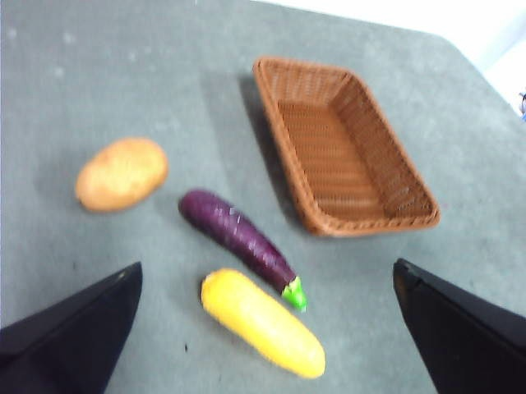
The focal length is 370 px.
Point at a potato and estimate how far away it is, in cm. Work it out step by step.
Position in the image: (128, 168)
Endpoints: (80, 200), (161, 150)
Size in the image = √((161 - 80)² + (200 - 150)²) = 95 px
Physical size ≈ 8.9 cm
Depth = focal length · physical size / size in the image = 370 · 8.9 / 95 = 34.7 cm
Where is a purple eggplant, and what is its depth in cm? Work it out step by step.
Position in the image: (210, 213)
Endpoints: (185, 193), (301, 286)
Size in the image = √((301 - 185)² + (286 - 193)²) = 149 px
Physical size ≈ 15.3 cm
Depth = focal length · physical size / size in the image = 370 · 15.3 / 149 = 38.0 cm
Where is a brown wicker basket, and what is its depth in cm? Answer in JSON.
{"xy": [355, 182], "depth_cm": 53.8}
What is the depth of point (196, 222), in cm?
38.8
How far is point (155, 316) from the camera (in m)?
0.335
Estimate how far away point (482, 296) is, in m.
0.501
